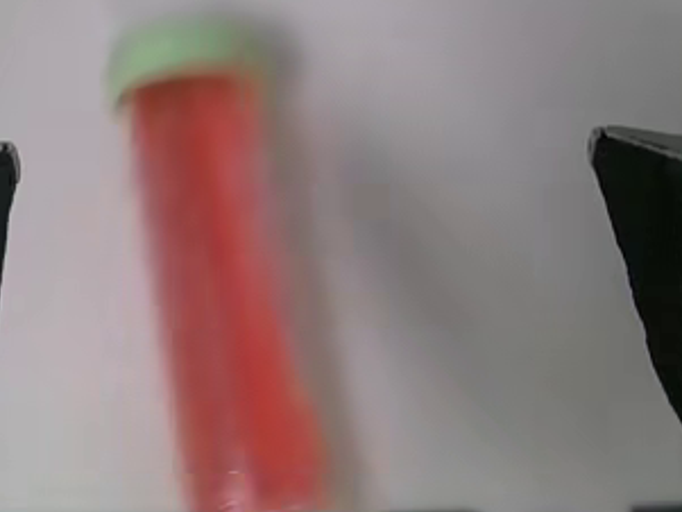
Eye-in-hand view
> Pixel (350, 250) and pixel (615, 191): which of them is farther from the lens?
Pixel (350, 250).
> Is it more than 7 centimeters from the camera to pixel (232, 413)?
Yes.
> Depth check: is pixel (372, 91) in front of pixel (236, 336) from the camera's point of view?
No.
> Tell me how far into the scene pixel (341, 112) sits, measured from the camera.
About 19.4 centimeters.
